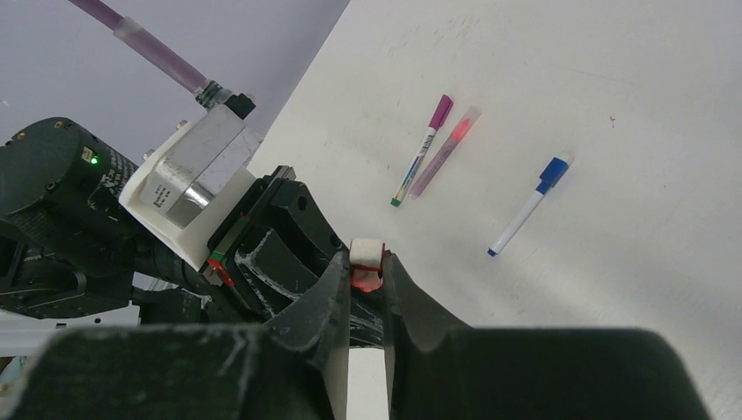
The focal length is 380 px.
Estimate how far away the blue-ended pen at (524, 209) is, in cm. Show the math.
Real span ≈ 11.5 cm
Endpoints: (489, 255), (568, 153)
Apparent span = √((568 - 489)² + (255 - 153)²) = 129 px
Distance from the camera = focal length × real span / apparent span = 380 × 11.5 / 129 = 33.9 cm
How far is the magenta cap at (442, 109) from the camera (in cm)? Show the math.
Real span ≈ 4.0 cm
Endpoints: (434, 129), (449, 97)
Apparent span = √((449 - 434)² + (129 - 97)²) = 35 px
Distance from the camera = focal length × real span / apparent span = 380 × 4.0 / 35 = 43.4 cm
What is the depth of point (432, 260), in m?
0.388
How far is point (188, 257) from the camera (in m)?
0.174
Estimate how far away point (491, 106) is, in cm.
40.3
